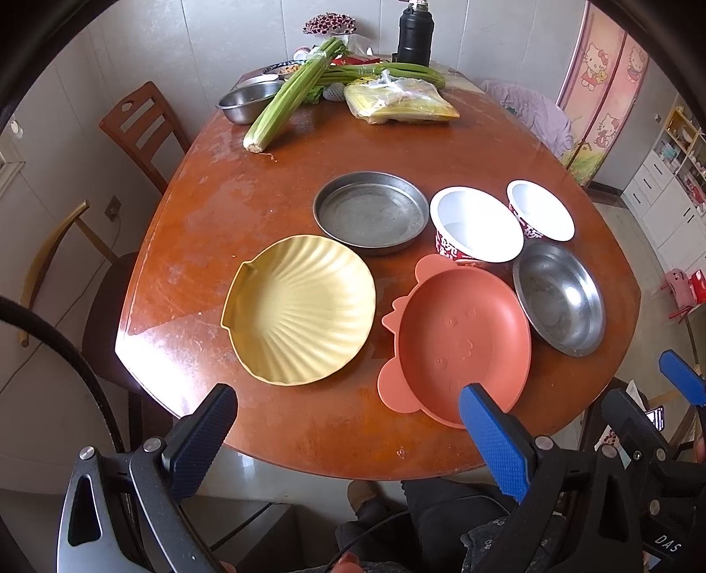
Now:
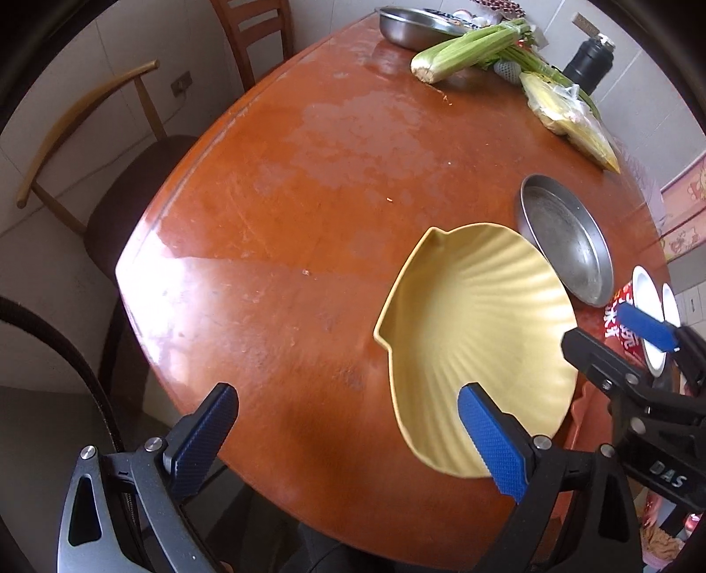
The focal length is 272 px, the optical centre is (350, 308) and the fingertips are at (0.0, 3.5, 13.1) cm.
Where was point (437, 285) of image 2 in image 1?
[262, 290]
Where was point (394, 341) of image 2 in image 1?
[237, 328]
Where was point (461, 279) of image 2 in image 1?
[278, 280]
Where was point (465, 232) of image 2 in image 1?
[265, 254]
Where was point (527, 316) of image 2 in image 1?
[329, 281]
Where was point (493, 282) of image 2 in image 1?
[300, 271]
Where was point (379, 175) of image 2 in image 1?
[227, 244]
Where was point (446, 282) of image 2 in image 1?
[268, 286]
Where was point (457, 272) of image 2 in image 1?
[274, 278]
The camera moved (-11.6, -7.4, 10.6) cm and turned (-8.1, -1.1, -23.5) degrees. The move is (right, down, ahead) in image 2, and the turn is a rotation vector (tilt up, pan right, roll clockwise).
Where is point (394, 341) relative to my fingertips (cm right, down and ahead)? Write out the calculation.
Same point in image 1: (237, 328)
Lens distortion: too large to triangulate
Estimated depth ≈ 13.3 cm
Right of the camera = (x - centre x) · depth / focal length = (394 - 350) · 13.3 / 272 = 2.2 cm
Down from the camera = (y - centre y) · depth / focal length = (341 - 308) · 13.3 / 272 = 1.6 cm
From the fingertips = (right, down, depth) - fingertips = (2.2, 1.6, 13.3) - (0.0, 3.5, 13.1) = (2.2, -1.9, 0.2) cm
Between the fingers? maybe
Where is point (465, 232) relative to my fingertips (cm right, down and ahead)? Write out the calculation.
Same point in image 1: (265, 254)
Lens distortion: too large to triangulate
Estimated depth ≈ 15.0 cm
Right of the camera ≈ 7.0 cm
Down from the camera ≈ -4.6 cm
From the fingertips = (right, down, depth) - fingertips = (7.0, -4.6, 15.0) - (0.0, 3.5, 13.1) = (7.0, -8.1, 1.9) cm
Between the fingers? no
